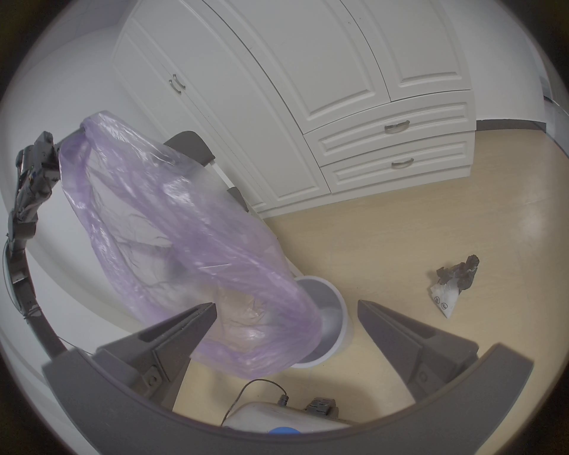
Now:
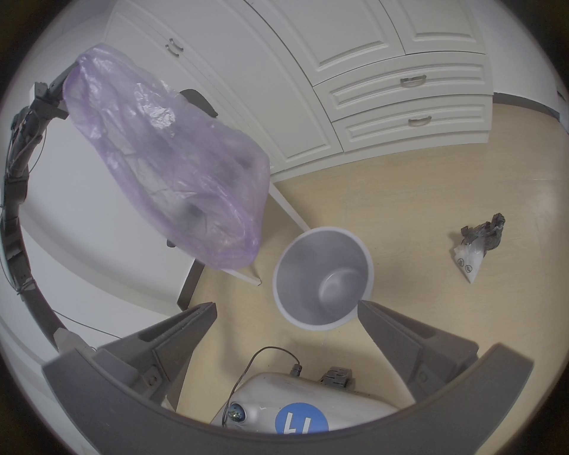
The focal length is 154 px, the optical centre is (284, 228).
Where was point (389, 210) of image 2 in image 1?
[372, 251]
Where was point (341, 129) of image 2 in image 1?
[329, 173]
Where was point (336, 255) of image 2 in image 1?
[320, 297]
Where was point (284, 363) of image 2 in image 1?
[272, 394]
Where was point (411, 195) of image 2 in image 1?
[393, 235]
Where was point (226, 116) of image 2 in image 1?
[224, 157]
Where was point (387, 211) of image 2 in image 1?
[370, 252]
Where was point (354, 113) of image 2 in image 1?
[341, 159]
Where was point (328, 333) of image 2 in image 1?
[314, 367]
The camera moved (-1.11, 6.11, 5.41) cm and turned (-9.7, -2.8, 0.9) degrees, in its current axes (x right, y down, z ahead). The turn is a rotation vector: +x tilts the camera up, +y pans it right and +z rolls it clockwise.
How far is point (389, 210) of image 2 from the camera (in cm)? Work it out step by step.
In image 1: (372, 251)
Lens distortion: too large to triangulate
Estimated depth ~ 52.2 cm
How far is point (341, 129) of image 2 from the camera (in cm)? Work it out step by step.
In image 1: (329, 173)
Lens distortion: too large to triangulate
Estimated depth ~ 63.5 cm
